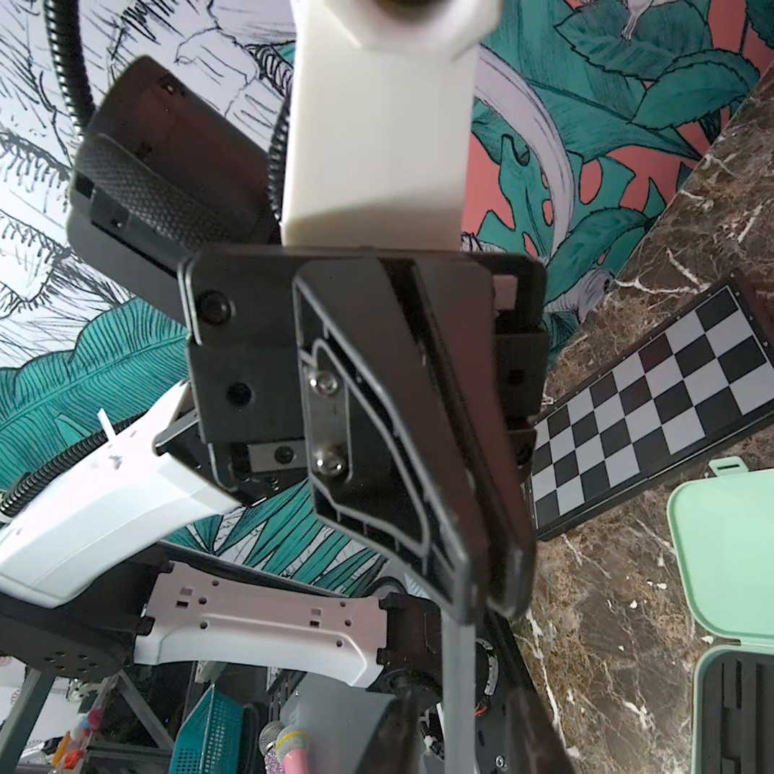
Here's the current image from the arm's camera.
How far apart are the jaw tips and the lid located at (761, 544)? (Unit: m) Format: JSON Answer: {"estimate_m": 0.299}
